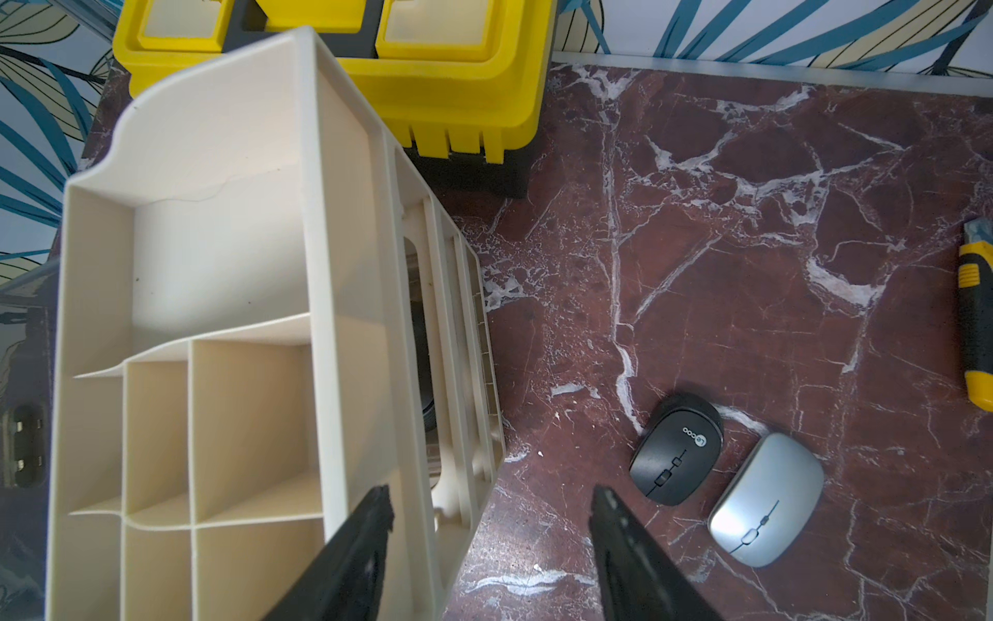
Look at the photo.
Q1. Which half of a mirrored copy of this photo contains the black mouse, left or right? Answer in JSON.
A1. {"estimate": "left"}

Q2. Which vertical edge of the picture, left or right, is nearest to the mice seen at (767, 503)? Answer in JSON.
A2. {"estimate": "right"}

